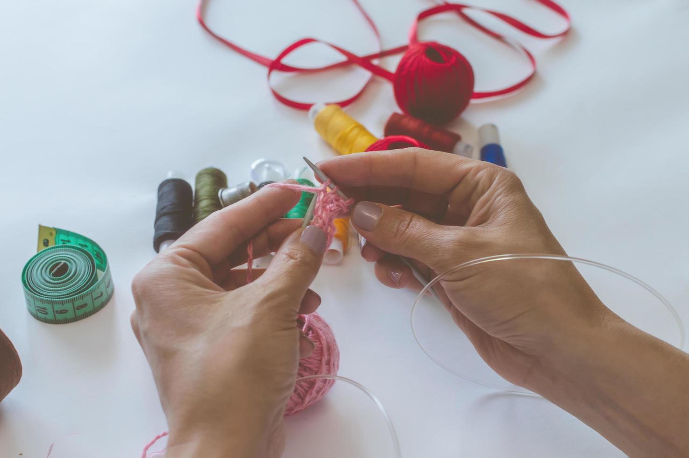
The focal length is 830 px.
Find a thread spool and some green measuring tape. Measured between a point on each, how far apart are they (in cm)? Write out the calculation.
Thread spool: pixel (427, 134), depth ≈ 60.6 cm
Green measuring tape: pixel (66, 277), depth ≈ 50.9 cm
Gap across the image ≈ 25.0 cm
Depth gap = 60.6 − 50.9 = 9.7 cm
Total distance = √(gap across the image² + depth gap²) = √(25.0² + 9.7²) = 26.8 cm
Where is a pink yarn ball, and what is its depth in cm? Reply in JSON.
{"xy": [315, 364], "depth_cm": 46.0}
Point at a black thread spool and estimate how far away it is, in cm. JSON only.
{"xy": [171, 212], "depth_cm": 54.4}
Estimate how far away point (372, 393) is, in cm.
48.6
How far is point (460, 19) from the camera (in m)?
0.73
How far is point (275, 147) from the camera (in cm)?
61.4
